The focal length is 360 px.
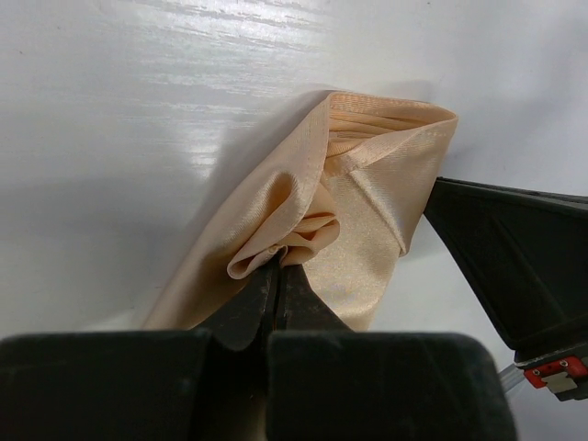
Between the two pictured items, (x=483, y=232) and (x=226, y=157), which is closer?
(x=226, y=157)

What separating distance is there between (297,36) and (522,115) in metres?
0.172

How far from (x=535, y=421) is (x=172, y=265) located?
0.854 m

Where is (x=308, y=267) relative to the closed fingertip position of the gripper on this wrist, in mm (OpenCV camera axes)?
(11, 3, 14)

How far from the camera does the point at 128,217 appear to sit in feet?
0.379

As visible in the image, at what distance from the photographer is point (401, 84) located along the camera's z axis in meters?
0.152

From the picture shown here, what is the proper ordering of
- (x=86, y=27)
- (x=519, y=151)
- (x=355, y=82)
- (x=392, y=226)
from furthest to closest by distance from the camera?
(x=519, y=151) > (x=392, y=226) > (x=355, y=82) > (x=86, y=27)

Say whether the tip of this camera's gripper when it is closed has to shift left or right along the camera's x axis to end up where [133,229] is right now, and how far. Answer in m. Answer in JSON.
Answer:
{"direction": "left", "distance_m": 0.048}

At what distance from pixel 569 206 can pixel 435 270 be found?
0.420 feet

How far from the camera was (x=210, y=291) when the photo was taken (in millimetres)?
135

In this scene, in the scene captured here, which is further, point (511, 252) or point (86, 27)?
point (511, 252)

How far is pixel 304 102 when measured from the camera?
0.428ft

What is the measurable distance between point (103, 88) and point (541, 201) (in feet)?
0.520

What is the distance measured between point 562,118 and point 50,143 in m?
0.302

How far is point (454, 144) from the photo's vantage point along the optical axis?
19.4 centimetres

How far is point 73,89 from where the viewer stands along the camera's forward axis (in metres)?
0.091

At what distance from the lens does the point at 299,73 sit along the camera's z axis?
4.88 inches

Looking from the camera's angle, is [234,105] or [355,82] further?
[355,82]

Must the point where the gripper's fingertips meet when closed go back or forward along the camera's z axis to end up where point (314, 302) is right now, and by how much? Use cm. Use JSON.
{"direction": "back", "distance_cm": 5.5}

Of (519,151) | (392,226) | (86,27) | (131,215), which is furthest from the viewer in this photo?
(519,151)

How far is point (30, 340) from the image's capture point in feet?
0.110

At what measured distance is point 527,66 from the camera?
196mm

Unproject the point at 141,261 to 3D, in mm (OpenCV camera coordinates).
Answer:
(-54, 13, 126)

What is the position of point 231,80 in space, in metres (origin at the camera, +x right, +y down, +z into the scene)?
(-0.020, -0.046, 0.112)

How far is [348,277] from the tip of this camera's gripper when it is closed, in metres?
0.042

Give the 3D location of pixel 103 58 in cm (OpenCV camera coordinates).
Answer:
(-5.0, -4.3, 9.2)

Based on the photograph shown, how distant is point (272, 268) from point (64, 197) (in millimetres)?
67
